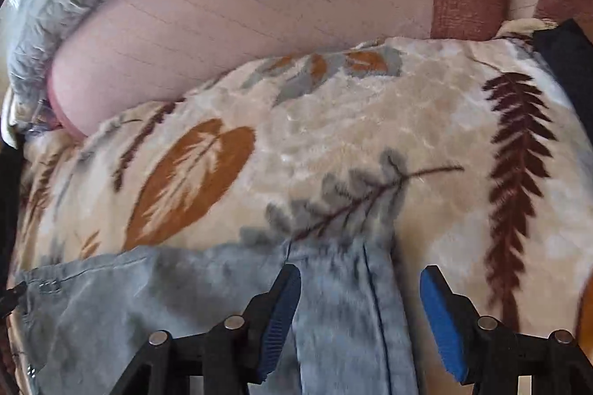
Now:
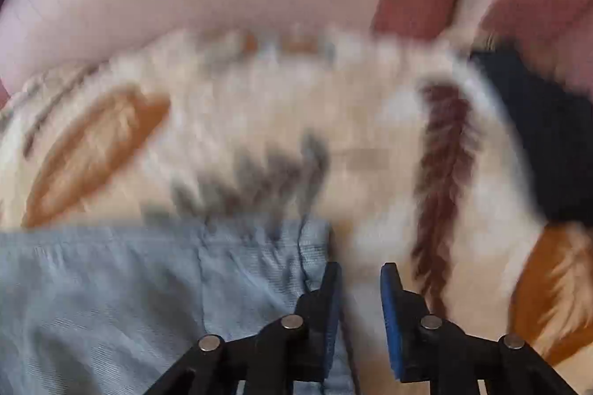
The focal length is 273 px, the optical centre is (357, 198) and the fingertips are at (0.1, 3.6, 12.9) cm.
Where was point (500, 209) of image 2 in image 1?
[571, 209]
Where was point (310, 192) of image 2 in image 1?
[393, 206]
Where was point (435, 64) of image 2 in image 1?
[499, 60]
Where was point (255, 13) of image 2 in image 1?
[317, 35]
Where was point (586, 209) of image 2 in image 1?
out of view
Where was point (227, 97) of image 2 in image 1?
[306, 121]
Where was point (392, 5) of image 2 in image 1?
[445, 5]
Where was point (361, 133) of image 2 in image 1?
[435, 144]
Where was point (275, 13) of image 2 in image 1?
[336, 32]
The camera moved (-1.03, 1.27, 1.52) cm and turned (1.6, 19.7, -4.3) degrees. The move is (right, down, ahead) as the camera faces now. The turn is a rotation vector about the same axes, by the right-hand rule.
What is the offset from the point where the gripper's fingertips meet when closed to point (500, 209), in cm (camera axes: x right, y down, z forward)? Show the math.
In image 1: (571, 209)
Lens distortion: too large to triangulate
Depth ≈ 17.6 cm
Right of the camera ≈ 10.3 cm
Down from the camera ≈ 0.8 cm
Offset = (right, down, depth) − fingertips = (10.3, 0.8, 17.6) − (0.1, 3.6, 12.9) = (10.2, -2.8, 4.7) cm
Would closing now pinch that exact spot? no
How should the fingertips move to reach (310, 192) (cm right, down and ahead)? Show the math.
In image 1: (393, 206)
Lens distortion: small
With the camera's turn undone = (393, 206) rotated by (-1.6, -19.7, 4.3) degrees = (297, 213)
Parallax in y = 213 − 192 = 21 px
Pixels from centre = 213 − 198 = 15 px
Depth = (focal length × move down − pixels from centre × move ahead) ÷ parallax = (273 × 1.27 − 15 × 1.52) ÷ 21 = (346.71 − 22.8) ÷ 21 = 323.91 ÷ 21 = 15.4 cm
Right of the camera = (x − centre x) × depth ÷ focal length = (310 − 357) × 15.4 ÷ 273 = -2.7 cm
Down from the camera = (y − centre y) × depth ÷ focal length = (192 − 198) × 15.4 ÷ 273 = -0.3 cm
Offset = (right, down, depth) − fingertips = (-2.7, -0.3, 15.4) − (0.1, 3.6, 12.9) = (-2.8, -3.9, 2.5) cm
Would closing now pinch that exact spot? no
